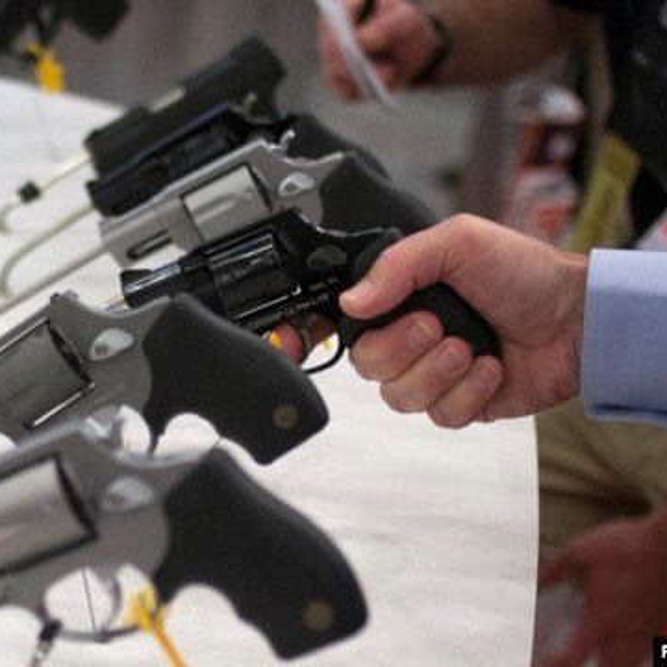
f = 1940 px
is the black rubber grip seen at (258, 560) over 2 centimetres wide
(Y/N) Y
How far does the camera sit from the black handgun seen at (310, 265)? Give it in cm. Approximately 80.3 centimetres.
